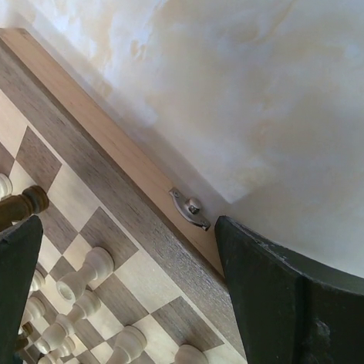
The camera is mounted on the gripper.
Is the metal latch @ (190, 210) right of the gripper or left of it?
Going by the photo, right.
